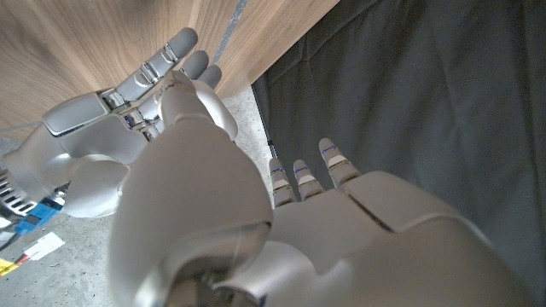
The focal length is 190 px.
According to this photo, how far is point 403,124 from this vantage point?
0.439 metres

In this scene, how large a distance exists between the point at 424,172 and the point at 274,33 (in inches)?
18.42

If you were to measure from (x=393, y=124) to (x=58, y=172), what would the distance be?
0.574 meters

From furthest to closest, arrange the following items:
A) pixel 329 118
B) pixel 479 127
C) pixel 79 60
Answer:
pixel 329 118, pixel 479 127, pixel 79 60

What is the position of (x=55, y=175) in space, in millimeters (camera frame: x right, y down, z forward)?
(-197, 14, 176)

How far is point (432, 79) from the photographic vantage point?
0.368 metres

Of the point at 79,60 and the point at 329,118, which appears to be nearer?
the point at 79,60

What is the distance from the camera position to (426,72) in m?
0.371

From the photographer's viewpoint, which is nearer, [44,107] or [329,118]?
[44,107]

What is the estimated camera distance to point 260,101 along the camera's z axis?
0.821 m

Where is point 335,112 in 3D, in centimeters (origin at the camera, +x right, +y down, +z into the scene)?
(19.8, -12.6, 56.1)

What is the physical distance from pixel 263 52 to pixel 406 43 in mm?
341

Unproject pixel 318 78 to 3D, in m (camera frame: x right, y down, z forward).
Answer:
(0.147, -0.218, 0.559)

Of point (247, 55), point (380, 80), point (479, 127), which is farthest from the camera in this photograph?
point (247, 55)

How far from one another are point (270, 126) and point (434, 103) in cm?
56.0

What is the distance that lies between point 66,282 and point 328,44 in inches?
37.56

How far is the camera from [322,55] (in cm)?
52.4

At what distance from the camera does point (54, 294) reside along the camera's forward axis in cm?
53.2

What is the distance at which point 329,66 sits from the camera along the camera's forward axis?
20.39 inches

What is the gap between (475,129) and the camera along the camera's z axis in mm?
351

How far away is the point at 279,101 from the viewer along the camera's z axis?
0.729 m

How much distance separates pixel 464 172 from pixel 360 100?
0.834 feet

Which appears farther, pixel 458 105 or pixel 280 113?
pixel 280 113
